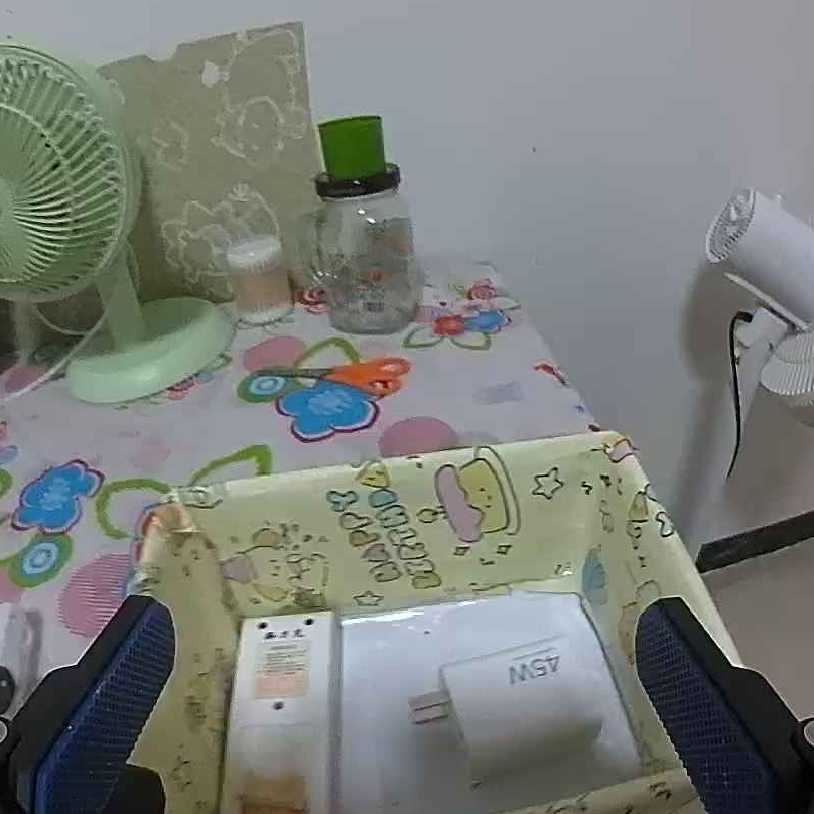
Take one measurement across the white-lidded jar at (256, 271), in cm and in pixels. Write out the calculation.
True size ≈ 8.4 cm
Endpoints: (249, 238), (268, 322)
Size in the image = √((268 - 249)² + (322 - 238)²) = 86 px
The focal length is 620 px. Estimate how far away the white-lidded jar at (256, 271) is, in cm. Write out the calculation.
Distance = focal length × true size / size in the image = 620 × 8.4 / 86 = 60.6 cm
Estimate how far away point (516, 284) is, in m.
0.700
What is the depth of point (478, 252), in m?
0.670
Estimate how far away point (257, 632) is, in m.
0.271
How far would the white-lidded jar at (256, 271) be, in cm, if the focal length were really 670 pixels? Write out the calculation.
Distance = focal length × true size / size in the image = 670 × 8.4 / 86 = 65.4 cm
